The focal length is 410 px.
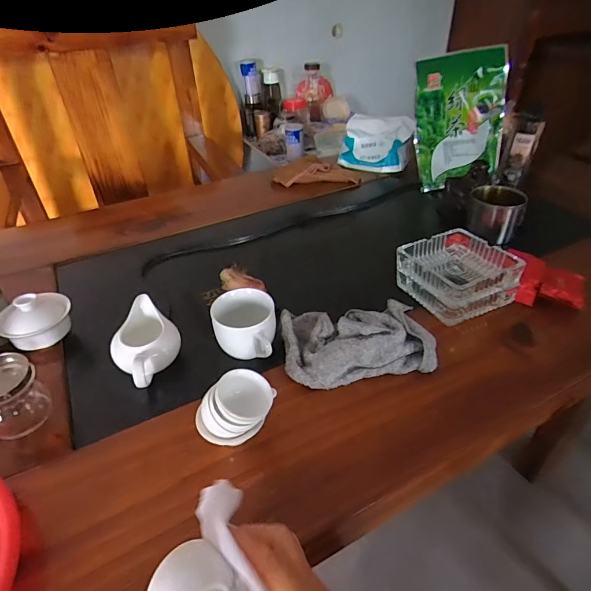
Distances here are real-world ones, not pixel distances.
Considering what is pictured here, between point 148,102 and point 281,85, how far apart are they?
54.5 cm

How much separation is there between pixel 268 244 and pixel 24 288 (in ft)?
1.305

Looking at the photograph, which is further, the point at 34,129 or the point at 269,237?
the point at 34,129

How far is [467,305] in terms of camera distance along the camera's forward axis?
0.522 metres

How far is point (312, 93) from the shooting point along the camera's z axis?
5.618ft

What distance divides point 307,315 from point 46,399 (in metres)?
0.323

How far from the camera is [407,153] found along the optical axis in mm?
915

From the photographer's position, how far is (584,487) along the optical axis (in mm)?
1119

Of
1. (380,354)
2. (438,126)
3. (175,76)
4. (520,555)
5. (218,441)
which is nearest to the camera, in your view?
(218,441)

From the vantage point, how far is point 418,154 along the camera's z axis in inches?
34.46

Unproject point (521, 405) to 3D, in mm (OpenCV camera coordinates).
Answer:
(251, 122, 452)

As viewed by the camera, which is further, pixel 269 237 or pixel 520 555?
pixel 520 555

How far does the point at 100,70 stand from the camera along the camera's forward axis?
50.50 inches

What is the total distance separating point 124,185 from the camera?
1.421m

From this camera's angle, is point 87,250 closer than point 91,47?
Yes

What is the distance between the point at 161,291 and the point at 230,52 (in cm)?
132.5

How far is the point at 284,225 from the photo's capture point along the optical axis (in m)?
0.780

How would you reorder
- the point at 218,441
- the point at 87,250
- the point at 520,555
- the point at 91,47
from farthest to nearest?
1. the point at 91,47
2. the point at 520,555
3. the point at 87,250
4. the point at 218,441

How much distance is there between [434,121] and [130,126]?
3.885 ft

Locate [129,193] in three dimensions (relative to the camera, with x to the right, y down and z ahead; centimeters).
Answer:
(-58.4, -36.0, 143.8)

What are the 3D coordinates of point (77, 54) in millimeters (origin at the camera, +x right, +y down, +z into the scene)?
(-659, -729, 1233)

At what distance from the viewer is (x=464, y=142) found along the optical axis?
0.851 m

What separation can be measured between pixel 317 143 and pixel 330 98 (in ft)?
1.517
